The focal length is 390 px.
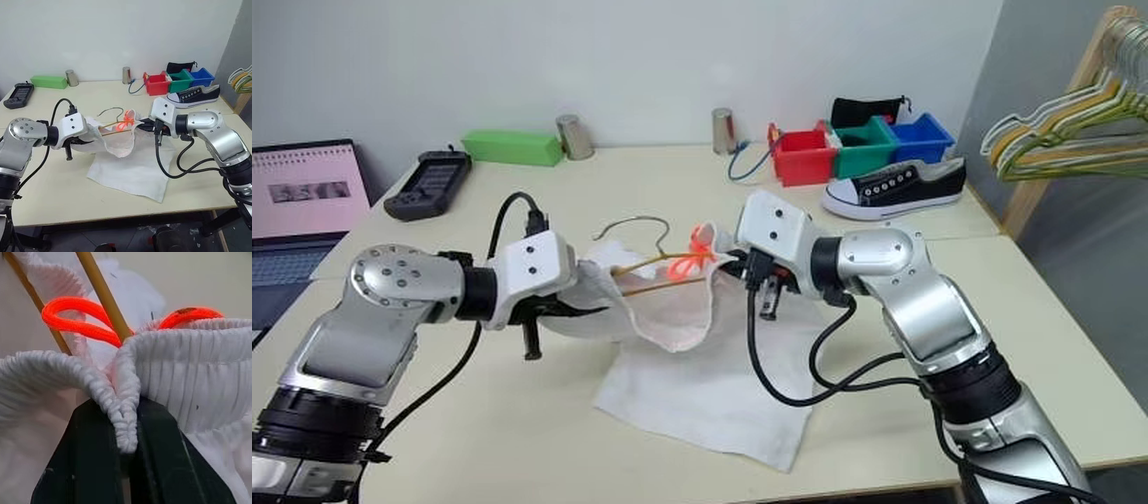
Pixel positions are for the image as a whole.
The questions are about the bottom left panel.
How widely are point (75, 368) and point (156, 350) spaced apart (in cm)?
2.0

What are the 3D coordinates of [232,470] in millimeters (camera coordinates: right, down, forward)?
(31, 27, 116)

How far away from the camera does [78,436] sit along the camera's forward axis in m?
0.070

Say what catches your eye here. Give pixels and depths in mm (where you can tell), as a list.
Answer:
- ribbed waistband (4, 378): 84 mm
- orange-red drawstring (86, 317)

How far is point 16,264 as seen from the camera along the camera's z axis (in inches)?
6.77

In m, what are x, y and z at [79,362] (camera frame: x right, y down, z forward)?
(-0.010, -0.003, 0.084)

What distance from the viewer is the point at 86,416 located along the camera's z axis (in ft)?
0.247

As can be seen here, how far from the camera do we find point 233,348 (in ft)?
0.337

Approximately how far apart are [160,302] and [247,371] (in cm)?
34.2

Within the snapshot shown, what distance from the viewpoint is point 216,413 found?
4.23 inches

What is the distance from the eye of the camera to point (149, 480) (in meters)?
0.066

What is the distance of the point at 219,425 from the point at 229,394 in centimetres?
1.0

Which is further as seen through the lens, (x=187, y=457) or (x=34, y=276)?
(x=34, y=276)

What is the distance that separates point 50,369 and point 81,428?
20mm

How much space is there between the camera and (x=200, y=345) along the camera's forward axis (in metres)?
0.096

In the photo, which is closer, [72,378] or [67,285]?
[72,378]

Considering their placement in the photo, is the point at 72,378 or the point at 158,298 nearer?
the point at 72,378

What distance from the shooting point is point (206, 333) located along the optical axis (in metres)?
0.095
